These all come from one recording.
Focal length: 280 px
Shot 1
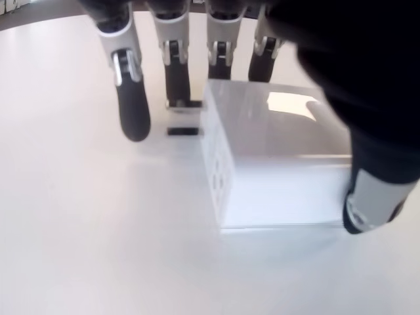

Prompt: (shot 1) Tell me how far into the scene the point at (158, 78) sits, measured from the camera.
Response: 16.4 centimeters

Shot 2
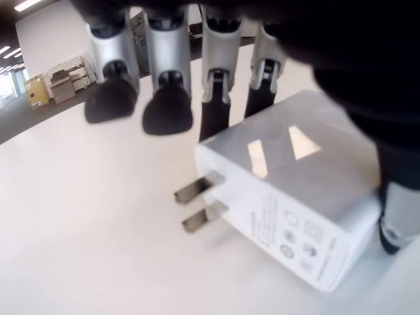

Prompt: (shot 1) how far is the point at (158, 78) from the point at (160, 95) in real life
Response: 2.4 centimeters

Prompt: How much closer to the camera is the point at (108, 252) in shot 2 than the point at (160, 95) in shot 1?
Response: 4.0 centimeters

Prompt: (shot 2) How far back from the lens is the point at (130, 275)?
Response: 9.5 centimeters

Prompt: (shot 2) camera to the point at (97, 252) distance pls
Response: 10.8 centimeters

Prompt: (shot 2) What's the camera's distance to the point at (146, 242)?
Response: 10.9 centimeters

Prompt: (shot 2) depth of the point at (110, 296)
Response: 8.7 centimeters

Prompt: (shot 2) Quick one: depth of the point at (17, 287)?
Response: 9.2 centimeters

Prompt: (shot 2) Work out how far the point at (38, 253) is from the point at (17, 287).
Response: 2.5 centimeters

